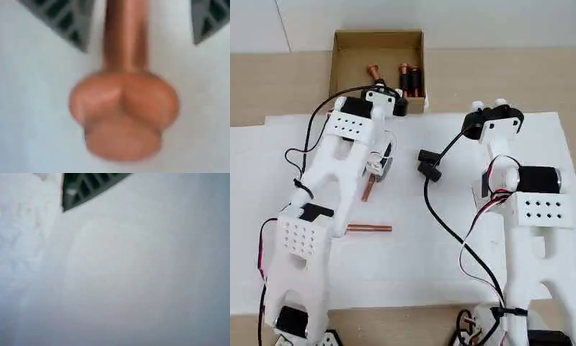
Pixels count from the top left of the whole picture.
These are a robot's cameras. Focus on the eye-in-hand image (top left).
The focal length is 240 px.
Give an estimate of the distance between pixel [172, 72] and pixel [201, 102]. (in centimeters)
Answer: 2.6 centimeters
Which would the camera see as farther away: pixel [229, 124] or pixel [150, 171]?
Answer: pixel [150, 171]
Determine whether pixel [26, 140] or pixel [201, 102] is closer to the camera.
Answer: pixel [201, 102]
